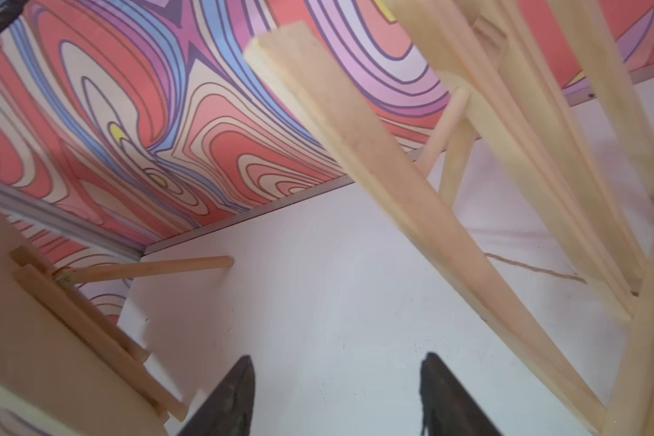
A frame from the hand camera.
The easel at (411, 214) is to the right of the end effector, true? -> Yes.
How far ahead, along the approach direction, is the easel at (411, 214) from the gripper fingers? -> Along the gripper's pointing direction, the easel at (411, 214) lies ahead of the fingertips by 0.9 inches.
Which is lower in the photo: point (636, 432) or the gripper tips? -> Point (636, 432) is lower in the photo.
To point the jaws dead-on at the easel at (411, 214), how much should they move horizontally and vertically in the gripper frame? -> To center the easel at (411, 214) on the tool axis, the gripper moves 0.9 inches right and 1.7 inches up.
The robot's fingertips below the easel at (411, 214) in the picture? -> Yes.
